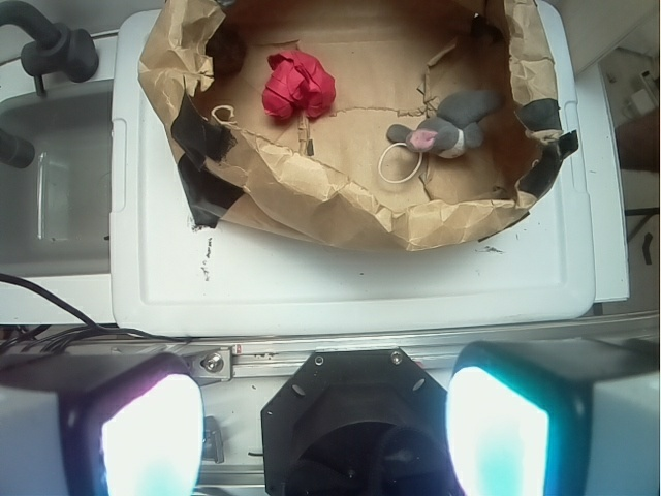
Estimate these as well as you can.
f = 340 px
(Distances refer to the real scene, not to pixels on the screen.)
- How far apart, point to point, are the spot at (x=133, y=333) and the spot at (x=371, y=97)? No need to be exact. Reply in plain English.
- It's about 12 inches.
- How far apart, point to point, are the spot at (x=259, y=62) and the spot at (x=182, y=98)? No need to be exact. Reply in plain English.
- It's about 5 inches.
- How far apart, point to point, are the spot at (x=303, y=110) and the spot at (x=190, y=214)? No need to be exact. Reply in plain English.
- It's about 5 inches.
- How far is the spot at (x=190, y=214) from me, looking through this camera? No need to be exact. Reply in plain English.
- I'd say 12 inches.
